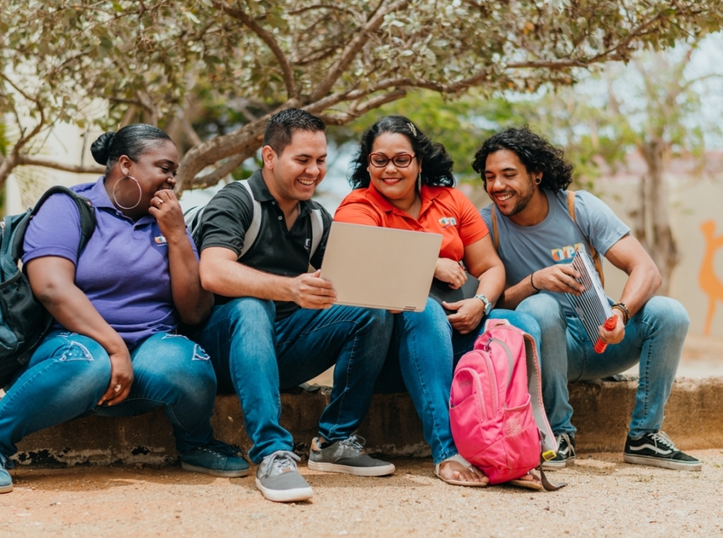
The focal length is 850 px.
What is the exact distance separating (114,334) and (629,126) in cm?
910

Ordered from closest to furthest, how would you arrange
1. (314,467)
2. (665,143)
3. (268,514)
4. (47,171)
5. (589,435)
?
(268,514)
(314,467)
(589,435)
(47,171)
(665,143)

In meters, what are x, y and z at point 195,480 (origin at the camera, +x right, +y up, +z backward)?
(-0.63, -0.81, -3.26)

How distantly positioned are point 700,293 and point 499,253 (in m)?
10.1

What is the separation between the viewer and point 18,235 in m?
3.09

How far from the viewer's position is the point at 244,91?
5.40 metres

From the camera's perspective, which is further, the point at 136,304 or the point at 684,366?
the point at 684,366

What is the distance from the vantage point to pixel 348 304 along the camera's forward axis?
3.09 m

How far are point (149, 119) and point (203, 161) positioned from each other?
94 cm

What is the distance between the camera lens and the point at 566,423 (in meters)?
3.74

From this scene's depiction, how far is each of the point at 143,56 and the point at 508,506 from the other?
120 inches

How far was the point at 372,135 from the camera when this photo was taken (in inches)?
147

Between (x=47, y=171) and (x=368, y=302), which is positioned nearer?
(x=368, y=302)

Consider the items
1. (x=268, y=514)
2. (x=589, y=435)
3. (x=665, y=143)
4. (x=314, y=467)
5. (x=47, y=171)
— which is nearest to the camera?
(x=268, y=514)

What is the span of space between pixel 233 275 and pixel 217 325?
24 cm

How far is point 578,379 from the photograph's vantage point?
405 cm

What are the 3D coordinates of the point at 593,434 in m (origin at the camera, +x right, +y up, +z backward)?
(1.15, -0.82, -4.20)

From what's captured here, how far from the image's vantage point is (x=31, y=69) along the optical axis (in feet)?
24.6

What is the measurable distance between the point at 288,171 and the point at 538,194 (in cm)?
126

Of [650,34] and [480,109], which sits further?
[480,109]

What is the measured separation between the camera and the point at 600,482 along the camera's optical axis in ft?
11.4

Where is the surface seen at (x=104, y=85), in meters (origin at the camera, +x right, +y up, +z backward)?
(-1.52, 1.09, -5.07)

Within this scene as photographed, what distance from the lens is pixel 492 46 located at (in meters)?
4.68
